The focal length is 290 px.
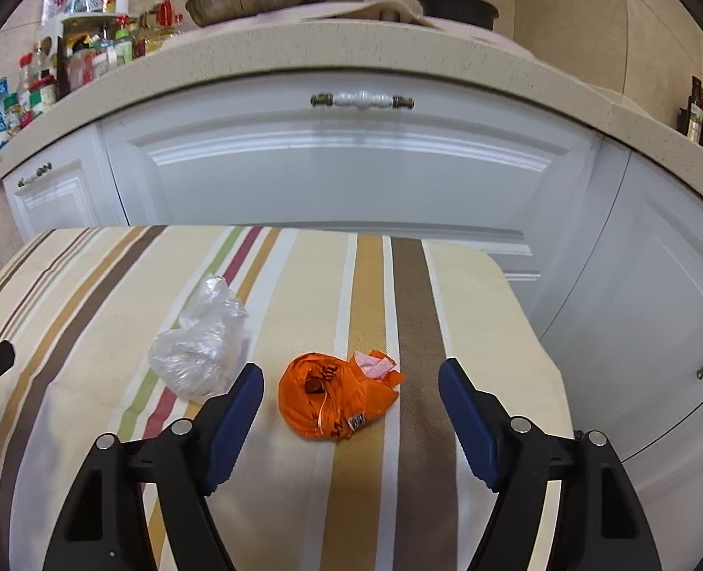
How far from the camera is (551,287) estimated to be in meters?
0.51

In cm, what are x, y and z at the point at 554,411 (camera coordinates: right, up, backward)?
(12.7, -7.8, -13.8)

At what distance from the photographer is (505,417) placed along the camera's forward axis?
3.01 inches

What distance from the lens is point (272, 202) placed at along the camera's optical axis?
1.262ft

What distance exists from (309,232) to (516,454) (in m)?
0.25

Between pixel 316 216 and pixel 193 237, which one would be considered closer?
pixel 193 237

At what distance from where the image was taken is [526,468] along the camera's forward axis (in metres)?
0.05

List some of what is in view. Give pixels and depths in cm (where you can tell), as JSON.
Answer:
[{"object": "black pot", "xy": [456, 6]}, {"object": "beige counter", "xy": [298, 49], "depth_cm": 23.9}, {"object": "clear crumpled plastic bag", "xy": [201, 344]}, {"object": "striped tablecloth", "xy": [84, 306]}, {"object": "crumpled orange wrapper", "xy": [332, 396], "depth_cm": 12.1}]

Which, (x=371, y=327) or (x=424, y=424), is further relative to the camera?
(x=371, y=327)

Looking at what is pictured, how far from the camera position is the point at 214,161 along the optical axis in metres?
0.34

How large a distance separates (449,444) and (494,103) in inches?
15.17

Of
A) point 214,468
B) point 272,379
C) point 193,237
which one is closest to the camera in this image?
point 214,468

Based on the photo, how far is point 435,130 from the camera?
0.33m

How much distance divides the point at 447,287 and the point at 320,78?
0.883 ft

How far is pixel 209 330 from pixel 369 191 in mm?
303

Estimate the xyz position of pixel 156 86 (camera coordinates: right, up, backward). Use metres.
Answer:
(-0.240, 0.248, -0.237)

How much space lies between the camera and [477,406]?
0.08 meters

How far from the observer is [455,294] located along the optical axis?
217 millimetres
